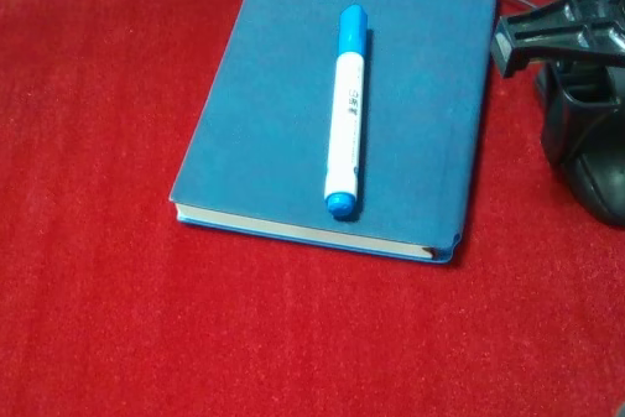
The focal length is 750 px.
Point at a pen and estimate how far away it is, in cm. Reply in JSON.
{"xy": [349, 66], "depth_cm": 42.9}
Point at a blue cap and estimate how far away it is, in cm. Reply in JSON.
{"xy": [353, 19], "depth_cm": 44.4}
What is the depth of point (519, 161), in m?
0.42
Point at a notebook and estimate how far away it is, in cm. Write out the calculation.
Position in the image: (254, 167)
Opposite edges: (210, 88), (477, 126)
Apparent span = √((477 - 210)² + (126 - 88)²) = 270 px
Physical span ≈ 15.4 cm
Distance = focal length × physical span / apparent span = 750 × 15.4 / 270 = 42.8 cm
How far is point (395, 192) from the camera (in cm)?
40.0
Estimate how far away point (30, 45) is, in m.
0.51
